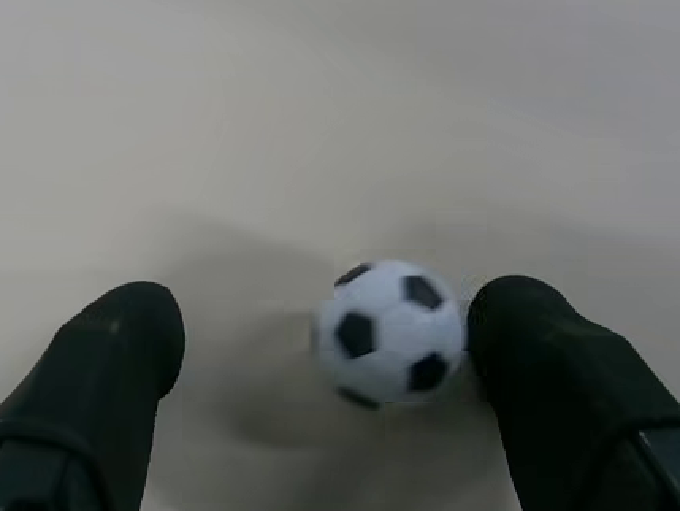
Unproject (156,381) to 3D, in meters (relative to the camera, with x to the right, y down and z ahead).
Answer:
(-0.028, 0.019, 0.094)

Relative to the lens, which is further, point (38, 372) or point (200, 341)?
point (200, 341)

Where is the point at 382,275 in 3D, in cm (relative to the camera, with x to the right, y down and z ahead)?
(0.6, 0.3, 9.2)

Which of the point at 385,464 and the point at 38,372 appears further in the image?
the point at 385,464

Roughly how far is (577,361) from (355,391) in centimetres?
2.9

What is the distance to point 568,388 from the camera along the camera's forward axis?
0.246ft

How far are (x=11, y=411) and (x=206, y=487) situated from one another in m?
0.042

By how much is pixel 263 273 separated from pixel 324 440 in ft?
0.106

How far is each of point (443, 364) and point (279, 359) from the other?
3.2 centimetres

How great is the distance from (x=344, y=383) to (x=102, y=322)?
0.034m

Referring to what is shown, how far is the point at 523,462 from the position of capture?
0.086m

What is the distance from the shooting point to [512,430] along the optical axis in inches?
3.57

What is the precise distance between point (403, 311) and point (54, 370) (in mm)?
45

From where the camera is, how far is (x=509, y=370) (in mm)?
93

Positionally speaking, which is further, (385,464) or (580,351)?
(385,464)

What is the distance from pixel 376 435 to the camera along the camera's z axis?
0.334 ft

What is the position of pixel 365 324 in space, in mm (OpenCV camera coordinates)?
(3, 10, 87)

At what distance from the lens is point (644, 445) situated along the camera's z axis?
0.063 m

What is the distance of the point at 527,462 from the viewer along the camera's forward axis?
85 mm

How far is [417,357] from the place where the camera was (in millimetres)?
85

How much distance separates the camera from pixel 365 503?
9.6 cm
